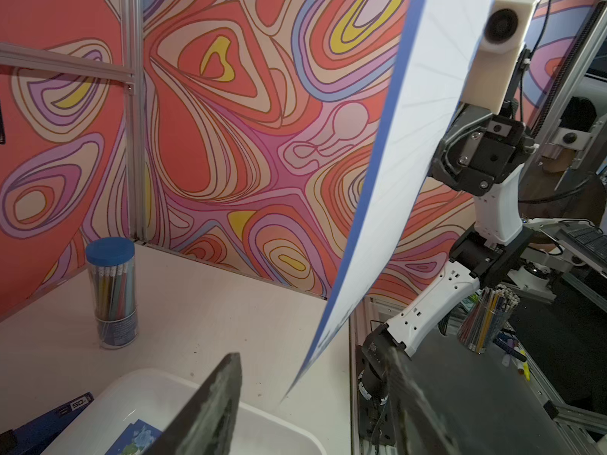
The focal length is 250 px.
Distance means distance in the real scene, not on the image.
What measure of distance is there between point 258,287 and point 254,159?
34.9 cm

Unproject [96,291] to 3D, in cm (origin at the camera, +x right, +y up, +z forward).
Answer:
(-36.3, -10.4, 46.3)

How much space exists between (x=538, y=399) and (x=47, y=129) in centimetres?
128.2

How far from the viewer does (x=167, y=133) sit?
733 mm

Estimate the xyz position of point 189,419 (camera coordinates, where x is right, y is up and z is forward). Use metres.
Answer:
(-0.029, -0.045, 0.065)

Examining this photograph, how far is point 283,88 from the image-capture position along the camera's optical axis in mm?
639

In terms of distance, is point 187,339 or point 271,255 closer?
point 187,339

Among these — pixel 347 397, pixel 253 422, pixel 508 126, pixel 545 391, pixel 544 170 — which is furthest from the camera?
pixel 545 391

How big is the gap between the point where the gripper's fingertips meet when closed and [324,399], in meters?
0.51

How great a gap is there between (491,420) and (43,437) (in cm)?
80.5

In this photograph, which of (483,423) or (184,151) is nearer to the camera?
(483,423)

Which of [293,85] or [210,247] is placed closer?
[293,85]

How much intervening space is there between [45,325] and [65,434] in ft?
0.95

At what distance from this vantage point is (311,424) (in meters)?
0.47

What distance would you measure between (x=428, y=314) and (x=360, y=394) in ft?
0.71

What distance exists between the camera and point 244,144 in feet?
2.33

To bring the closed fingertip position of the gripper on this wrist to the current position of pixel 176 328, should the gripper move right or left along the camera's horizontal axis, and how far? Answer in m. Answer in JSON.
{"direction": "left", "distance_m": 0.287}

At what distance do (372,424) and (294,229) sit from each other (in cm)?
48.4

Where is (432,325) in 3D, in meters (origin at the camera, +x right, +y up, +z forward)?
(0.253, -0.180, 0.492)

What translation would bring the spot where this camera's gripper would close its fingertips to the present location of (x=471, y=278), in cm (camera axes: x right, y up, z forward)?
(31.3, -4.0, 37.2)

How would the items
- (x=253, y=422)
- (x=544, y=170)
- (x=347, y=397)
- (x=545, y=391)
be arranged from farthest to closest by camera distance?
(x=545, y=391)
(x=544, y=170)
(x=347, y=397)
(x=253, y=422)

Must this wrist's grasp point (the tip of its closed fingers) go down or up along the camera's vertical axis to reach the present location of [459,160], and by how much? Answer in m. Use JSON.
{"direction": "up", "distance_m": 0.110}

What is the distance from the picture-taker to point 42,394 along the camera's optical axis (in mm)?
431

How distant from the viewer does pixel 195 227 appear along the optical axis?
2.746 feet

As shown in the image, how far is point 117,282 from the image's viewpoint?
0.46 metres

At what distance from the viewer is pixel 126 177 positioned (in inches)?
30.68

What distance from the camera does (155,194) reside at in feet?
2.67
